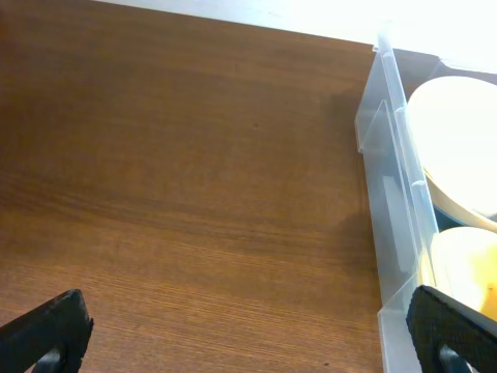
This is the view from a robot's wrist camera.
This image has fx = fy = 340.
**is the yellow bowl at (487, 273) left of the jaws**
nope

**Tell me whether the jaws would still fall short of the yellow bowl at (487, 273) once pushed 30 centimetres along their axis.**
nope

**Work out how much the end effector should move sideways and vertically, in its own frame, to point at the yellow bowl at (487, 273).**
23.0 centimetres right; 14.7 centimetres down

